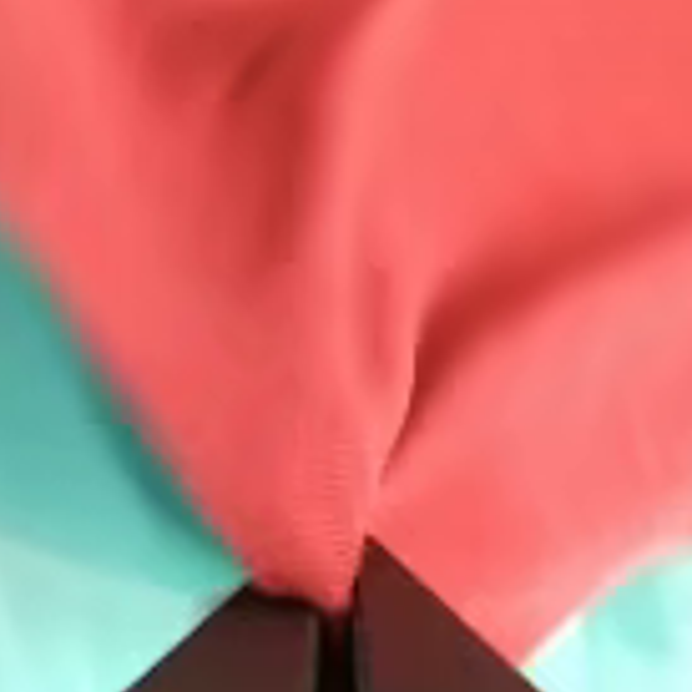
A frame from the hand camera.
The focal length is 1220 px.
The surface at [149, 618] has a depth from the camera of 13.3 in.
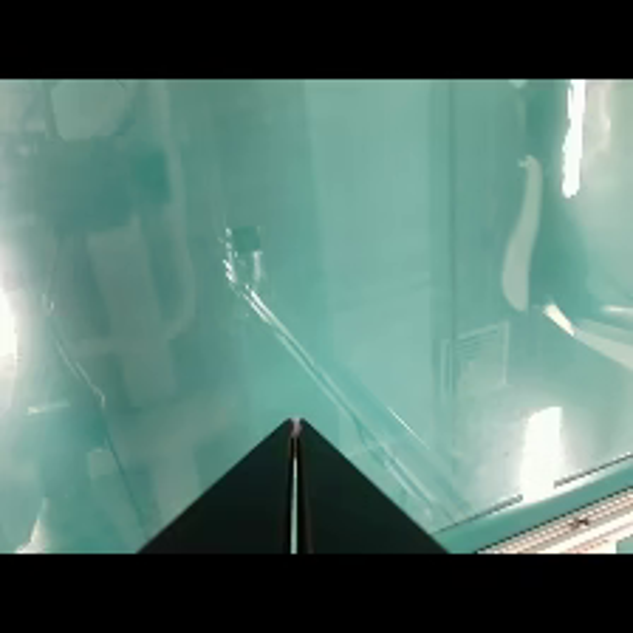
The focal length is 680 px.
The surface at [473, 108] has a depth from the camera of 11.7 in.
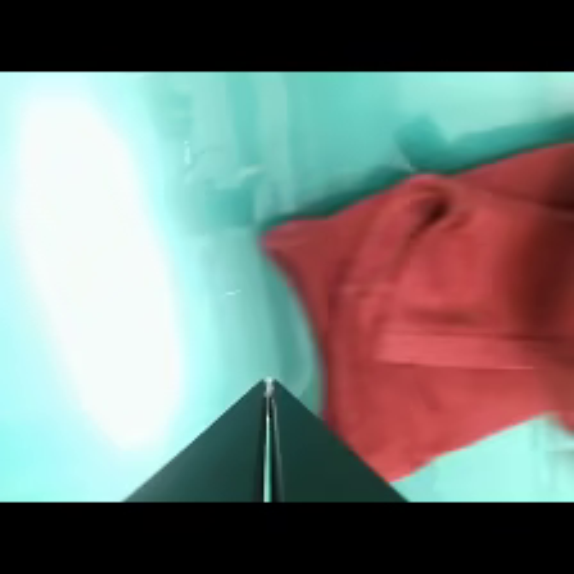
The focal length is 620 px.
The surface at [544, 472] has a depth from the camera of 17.3 in.
